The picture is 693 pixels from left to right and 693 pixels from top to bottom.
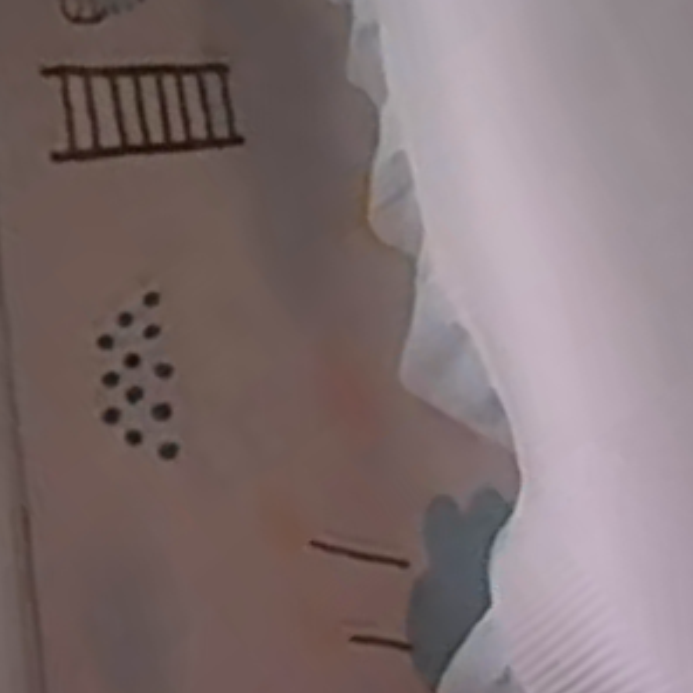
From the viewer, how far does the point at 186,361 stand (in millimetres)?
1750

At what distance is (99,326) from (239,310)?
16.0cm

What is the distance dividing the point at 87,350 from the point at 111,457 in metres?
0.148

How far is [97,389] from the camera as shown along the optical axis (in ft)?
5.684

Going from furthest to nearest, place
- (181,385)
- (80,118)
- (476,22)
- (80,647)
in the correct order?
(80,118) > (181,385) > (80,647) > (476,22)

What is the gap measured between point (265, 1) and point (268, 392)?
573 mm

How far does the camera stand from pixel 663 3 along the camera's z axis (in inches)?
48.17

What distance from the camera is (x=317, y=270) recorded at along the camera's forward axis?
1.800 m

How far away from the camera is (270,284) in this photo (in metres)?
1.800

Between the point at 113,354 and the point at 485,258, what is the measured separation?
0.620 metres

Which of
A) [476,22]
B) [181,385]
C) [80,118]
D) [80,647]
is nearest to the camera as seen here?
[476,22]

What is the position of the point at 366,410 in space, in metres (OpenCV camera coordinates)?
(0.022, 0.071, 1.691)

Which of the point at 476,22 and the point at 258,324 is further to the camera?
the point at 258,324

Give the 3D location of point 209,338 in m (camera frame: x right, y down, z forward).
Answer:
(-0.155, -0.009, 1.764)

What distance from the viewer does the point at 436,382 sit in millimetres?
1493

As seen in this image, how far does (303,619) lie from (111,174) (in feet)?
2.045

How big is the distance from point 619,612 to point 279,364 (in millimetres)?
764

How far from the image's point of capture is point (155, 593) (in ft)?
5.223

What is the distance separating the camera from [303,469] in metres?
1.667

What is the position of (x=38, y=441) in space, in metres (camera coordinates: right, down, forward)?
(-0.331, 0.103, 1.680)

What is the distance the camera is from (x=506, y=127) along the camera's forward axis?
1236 millimetres

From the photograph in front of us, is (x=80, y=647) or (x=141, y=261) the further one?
(x=141, y=261)

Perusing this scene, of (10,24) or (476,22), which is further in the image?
(10,24)
